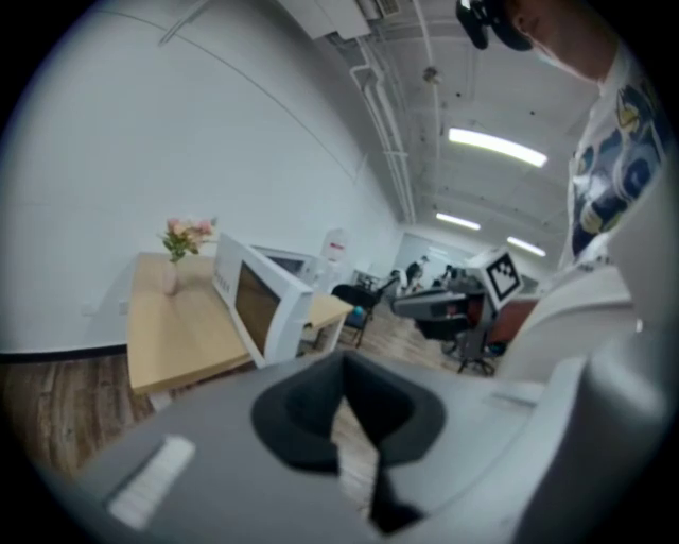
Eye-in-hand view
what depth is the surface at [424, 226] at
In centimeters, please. 513.9 cm
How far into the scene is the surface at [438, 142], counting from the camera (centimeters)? 167.0 cm
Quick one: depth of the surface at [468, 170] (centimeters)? 269.4 cm
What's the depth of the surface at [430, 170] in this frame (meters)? 3.396 m
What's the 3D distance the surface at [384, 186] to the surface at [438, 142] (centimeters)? 165.4 cm
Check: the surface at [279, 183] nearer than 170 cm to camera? Yes
